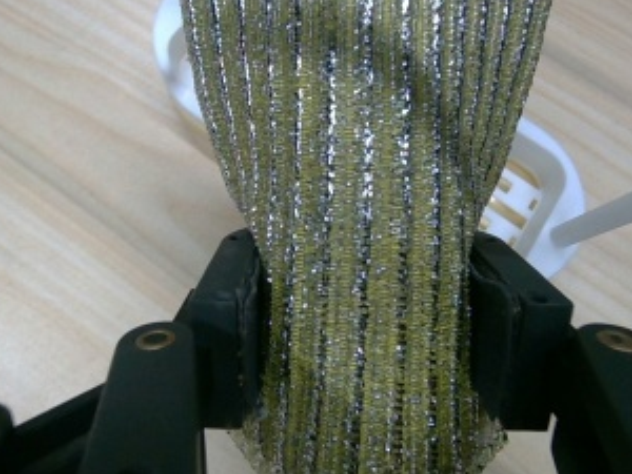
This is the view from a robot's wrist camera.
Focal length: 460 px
ok so the spot at pixel (1, 243) and the spot at pixel (397, 420), which one is further away from the camera in this shot
1. the spot at pixel (397, 420) 2. the spot at pixel (1, 243)
2
ok so the glittery yellow-and-silver striped sponge at (367, 192) and the spot at pixel (626, 209), which one is further away from the camera in this shot
1. the spot at pixel (626, 209) 2. the glittery yellow-and-silver striped sponge at (367, 192)
1
ok so the spot at pixel (264, 312) and the spot at pixel (173, 95), which one is further away from the camera in this shot
1. the spot at pixel (264, 312) 2. the spot at pixel (173, 95)
2
how far between the spot at pixel (584, 114) and the spot at pixel (47, 184)
1. 401 millimeters 2. 222 millimeters
2
Determine whether the spot at pixel (47, 184) is positioned at a distance of less than 220 millimeters from the camera.
1. No 2. Yes
2
What distance is the spot at pixel (584, 114) from the camera at?
1. 196 millimeters 2. 873 millimeters 3. 414 millimeters
1
distance from the spot at pixel (1, 243) to the glittery yellow-and-silver striped sponge at (367, 192)?
1. 154 millimeters 2. 71 millimeters
1
